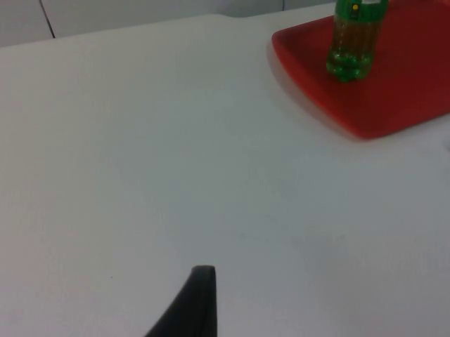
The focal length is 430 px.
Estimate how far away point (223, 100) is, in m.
0.601
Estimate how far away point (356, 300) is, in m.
0.407
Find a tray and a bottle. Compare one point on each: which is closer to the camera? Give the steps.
Tray: at (403, 93), depth ≈ 60.1 cm
Bottle: at (358, 17), depth ≈ 54.0 cm
Comparison: 54.0 < 60.1
Answer: bottle
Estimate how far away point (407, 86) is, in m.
0.610
